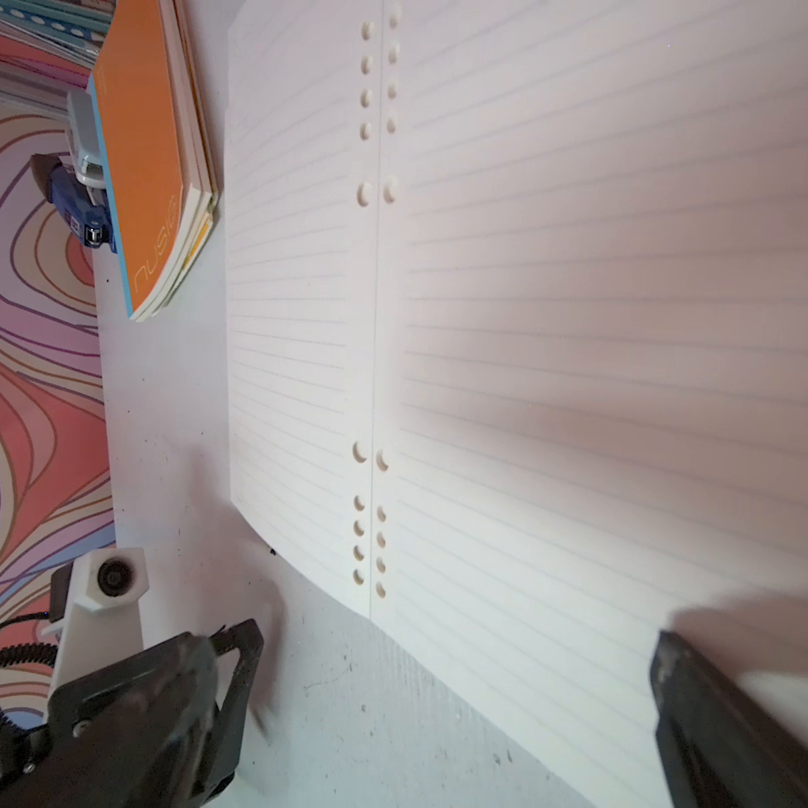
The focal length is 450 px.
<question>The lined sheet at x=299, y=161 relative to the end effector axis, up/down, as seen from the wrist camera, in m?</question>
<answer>0.09 up</answer>
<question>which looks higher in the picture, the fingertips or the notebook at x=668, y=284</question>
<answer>the notebook at x=668, y=284</answer>
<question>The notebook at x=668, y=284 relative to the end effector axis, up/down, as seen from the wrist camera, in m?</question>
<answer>0.07 up</answer>
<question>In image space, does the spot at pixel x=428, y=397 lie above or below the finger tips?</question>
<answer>above</answer>
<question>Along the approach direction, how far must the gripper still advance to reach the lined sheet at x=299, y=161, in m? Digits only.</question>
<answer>0.16</answer>
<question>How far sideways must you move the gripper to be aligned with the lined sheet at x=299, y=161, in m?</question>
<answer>0.06 left</answer>
